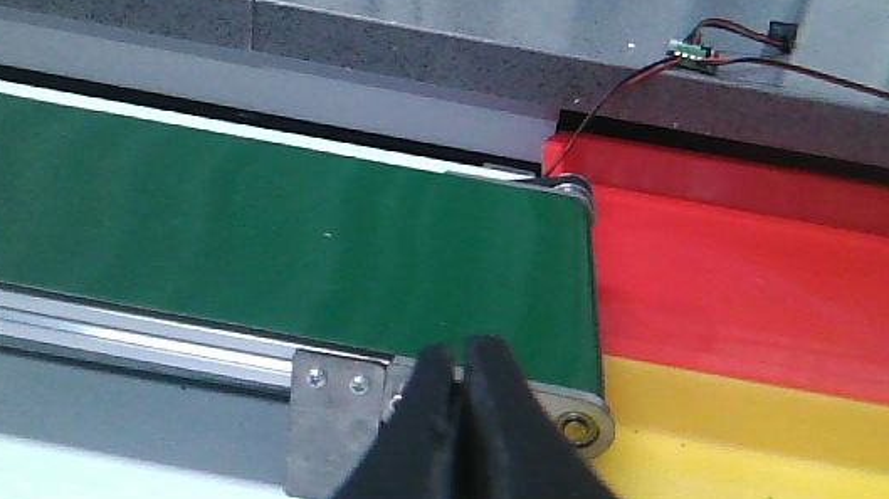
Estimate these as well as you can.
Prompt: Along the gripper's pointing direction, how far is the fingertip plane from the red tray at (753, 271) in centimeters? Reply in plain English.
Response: I'd say 36.8 centimeters.

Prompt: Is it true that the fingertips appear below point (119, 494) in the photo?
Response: No.

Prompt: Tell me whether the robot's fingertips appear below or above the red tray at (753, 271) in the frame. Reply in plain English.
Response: The robot's fingertips appear below the red tray at (753, 271) in the frame.

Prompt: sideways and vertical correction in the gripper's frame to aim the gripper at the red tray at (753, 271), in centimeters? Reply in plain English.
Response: You'd move 18.0 centimeters to the right and 16.3 centimeters down.

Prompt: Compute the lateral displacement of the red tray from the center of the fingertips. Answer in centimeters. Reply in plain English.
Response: Around 18.0 centimeters to the right.

